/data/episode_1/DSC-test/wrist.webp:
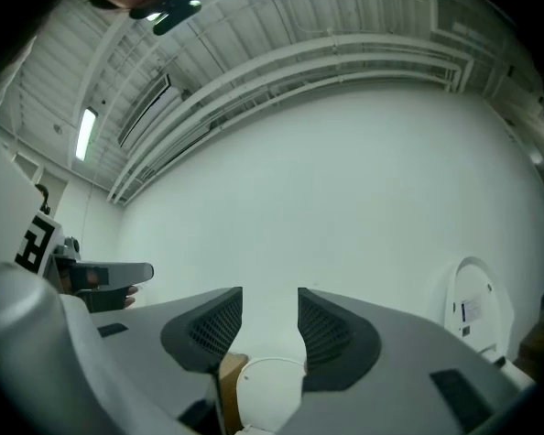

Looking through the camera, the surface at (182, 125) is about 116.3 cm away.
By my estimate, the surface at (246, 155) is 109.9 cm from the camera.
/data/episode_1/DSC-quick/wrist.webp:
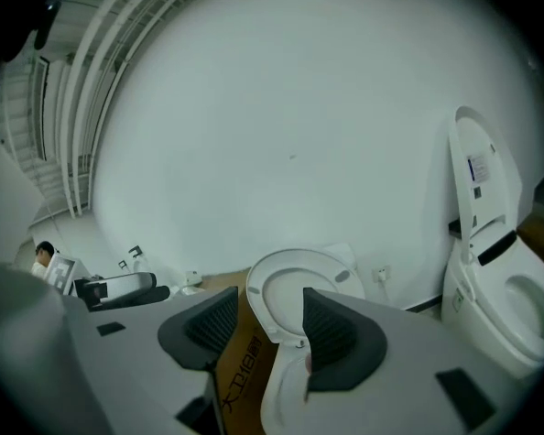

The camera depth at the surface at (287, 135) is 46.6 cm.
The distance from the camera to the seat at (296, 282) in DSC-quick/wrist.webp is 37.1 cm.
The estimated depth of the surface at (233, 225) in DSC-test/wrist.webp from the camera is 87.1 cm.
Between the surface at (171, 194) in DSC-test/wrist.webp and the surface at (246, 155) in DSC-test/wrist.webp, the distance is 105.2 cm.
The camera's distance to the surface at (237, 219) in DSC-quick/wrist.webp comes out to 63.0 cm.
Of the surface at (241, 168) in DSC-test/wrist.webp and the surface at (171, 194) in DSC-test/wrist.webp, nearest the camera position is the surface at (241, 168) in DSC-test/wrist.webp.
